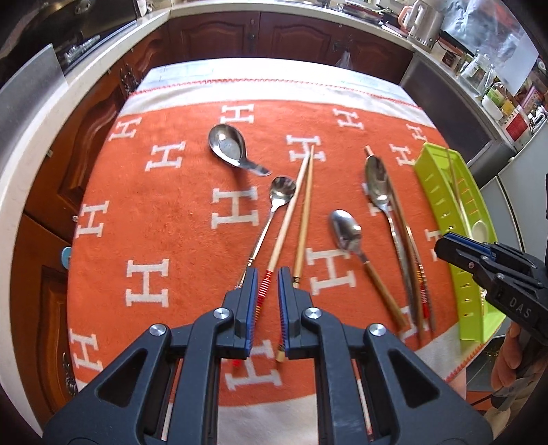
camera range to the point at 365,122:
30.2 cm
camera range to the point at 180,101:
27.9 cm
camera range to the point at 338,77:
37.9 cm
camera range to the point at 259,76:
33.4 cm
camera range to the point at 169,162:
22.4 cm
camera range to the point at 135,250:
17.6 cm
